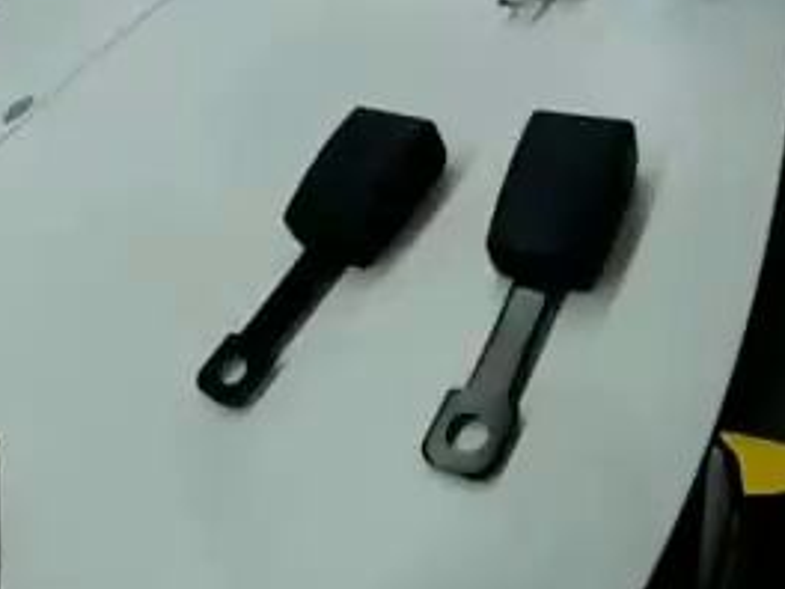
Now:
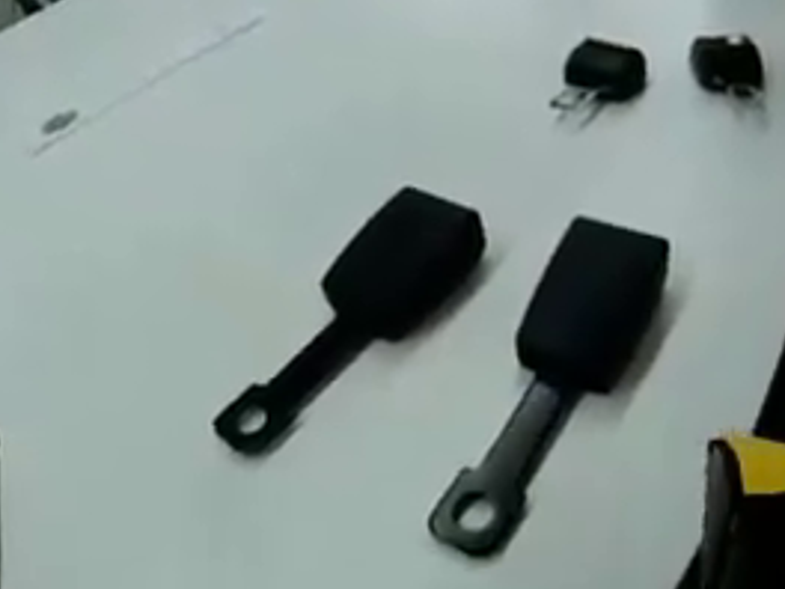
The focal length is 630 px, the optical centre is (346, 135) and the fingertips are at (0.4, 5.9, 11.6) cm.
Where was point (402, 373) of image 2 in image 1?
[377, 298]
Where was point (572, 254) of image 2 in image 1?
[534, 151]
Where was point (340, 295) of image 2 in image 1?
[304, 228]
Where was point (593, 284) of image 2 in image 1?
[560, 178]
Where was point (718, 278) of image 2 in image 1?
[690, 154]
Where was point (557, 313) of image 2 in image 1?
[527, 214]
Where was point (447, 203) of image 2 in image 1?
[400, 118]
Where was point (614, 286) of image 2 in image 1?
[582, 178]
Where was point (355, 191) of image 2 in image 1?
[310, 123]
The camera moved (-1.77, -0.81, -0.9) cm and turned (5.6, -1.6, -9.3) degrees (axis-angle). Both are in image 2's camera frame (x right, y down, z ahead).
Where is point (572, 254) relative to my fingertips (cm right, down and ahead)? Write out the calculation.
Same point in image 1: (534, 151)
Lens distortion: too large to triangulate
Depth: about 26.0 cm
Right of the camera: about 9.9 cm
Down from the camera: about 5.2 cm
Offset = (right, down, depth) - fingertips = (9.9, 5.2, 26.0) - (0.4, 5.9, 11.6) = (9.5, -0.7, 14.4) cm
Between the fingers? no
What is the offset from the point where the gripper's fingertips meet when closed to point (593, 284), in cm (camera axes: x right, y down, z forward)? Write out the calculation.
Same point in image 1: (560, 178)
Lens distortion: too large to triangulate
Depth: about 24.3 cm
Right of the camera: about 10.2 cm
Down from the camera: about 6.2 cm
Offset = (right, down, depth) - fingertips = (10.2, 6.2, 24.3) - (0.4, 5.9, 11.6) = (9.8, 0.3, 12.7) cm
Between the fingers? no
